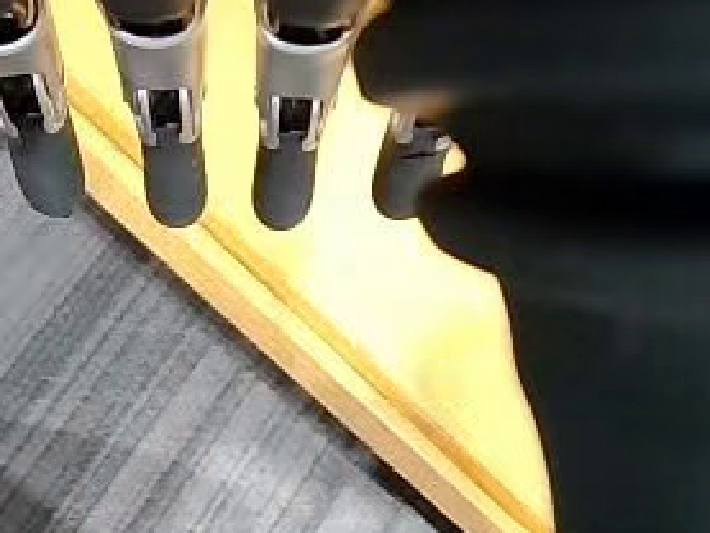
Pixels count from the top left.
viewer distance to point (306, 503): 535 millimetres
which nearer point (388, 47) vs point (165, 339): point (388, 47)
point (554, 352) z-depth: 59 millimetres
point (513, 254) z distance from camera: 60 millimetres
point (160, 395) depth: 501 millimetres
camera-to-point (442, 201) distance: 70 millimetres
